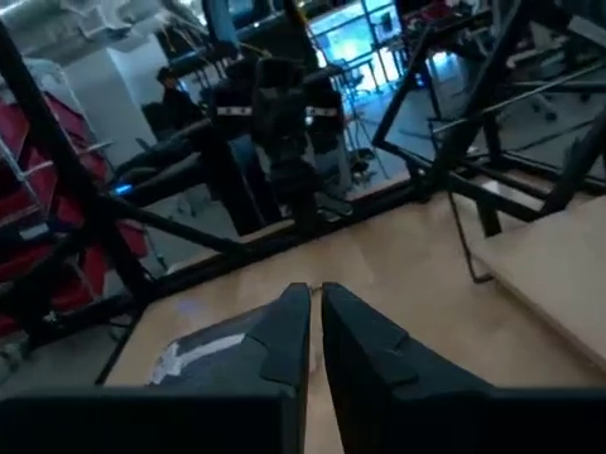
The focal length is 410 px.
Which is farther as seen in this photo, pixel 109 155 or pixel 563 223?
pixel 109 155

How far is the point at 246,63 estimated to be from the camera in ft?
2.150

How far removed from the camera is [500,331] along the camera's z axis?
15.88 inches

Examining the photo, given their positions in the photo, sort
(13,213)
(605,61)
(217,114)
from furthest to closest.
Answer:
1. (13,213)
2. (217,114)
3. (605,61)

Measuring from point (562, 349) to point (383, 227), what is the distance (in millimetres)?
404

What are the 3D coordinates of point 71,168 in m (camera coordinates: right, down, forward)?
(-0.431, -0.109, 0.732)

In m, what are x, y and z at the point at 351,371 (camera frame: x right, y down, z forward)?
(0.009, 0.026, 0.074)

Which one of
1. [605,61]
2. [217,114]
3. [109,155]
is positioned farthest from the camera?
[109,155]

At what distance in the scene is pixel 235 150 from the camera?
3.724 ft

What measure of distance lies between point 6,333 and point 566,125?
15.213 feet

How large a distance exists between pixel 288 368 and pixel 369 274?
55.1cm

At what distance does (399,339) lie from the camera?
7.3cm

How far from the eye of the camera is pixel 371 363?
0.212 ft

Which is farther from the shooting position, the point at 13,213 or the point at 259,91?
the point at 13,213

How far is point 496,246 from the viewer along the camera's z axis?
0.454 m

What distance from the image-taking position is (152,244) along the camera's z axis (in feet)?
12.508

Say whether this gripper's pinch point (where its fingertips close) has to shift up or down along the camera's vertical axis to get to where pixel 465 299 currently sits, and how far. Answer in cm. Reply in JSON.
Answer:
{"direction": "down", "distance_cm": 6.2}

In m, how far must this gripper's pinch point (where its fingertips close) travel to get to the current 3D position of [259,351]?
0.044

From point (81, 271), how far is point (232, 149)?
230.9 centimetres

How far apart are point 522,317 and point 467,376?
0.400 m

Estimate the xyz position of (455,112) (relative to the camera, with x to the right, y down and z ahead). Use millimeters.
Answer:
(160, -121, 444)

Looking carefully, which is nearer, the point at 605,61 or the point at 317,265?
the point at 605,61

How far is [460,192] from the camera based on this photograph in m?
0.468

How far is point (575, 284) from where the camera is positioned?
1.179 feet

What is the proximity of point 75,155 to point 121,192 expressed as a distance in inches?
16.76

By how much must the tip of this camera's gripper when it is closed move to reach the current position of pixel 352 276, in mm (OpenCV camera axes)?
(69, 54, 502)

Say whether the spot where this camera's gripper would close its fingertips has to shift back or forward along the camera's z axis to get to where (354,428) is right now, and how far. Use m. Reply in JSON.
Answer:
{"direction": "back", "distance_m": 0.035}
